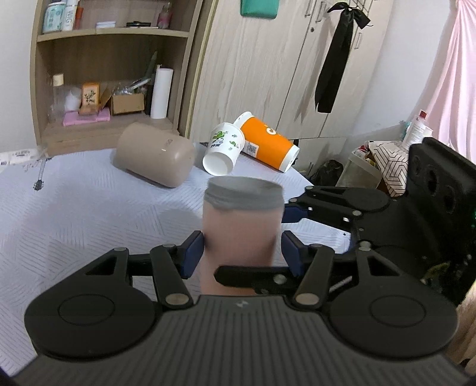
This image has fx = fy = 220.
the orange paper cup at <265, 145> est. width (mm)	70
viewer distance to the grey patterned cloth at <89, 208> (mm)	241
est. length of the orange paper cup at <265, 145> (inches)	6
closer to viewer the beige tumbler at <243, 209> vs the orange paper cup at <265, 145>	beige tumbler
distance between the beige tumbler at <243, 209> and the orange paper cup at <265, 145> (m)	0.31
